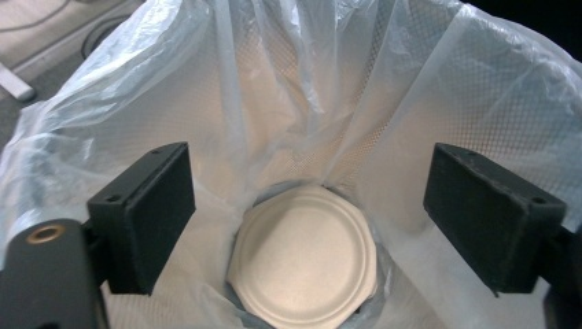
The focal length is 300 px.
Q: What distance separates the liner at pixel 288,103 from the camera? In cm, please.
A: 22.9 cm
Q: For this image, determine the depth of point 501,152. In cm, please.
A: 16.5 cm
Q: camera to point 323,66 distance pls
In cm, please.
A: 20.4 cm
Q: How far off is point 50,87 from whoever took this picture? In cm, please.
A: 126.4 cm
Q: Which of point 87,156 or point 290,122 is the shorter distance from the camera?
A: point 87,156
